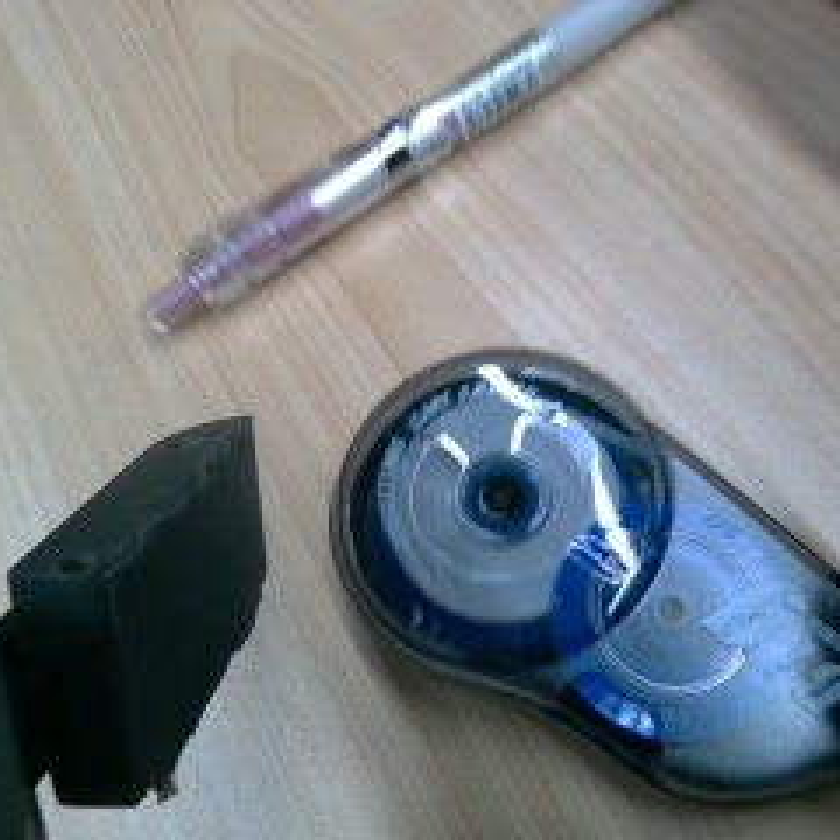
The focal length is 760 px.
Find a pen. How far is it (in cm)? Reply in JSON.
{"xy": [267, 236], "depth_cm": 14.3}
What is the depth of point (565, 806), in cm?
10.3
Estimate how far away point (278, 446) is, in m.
0.13
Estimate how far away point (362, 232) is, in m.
0.15
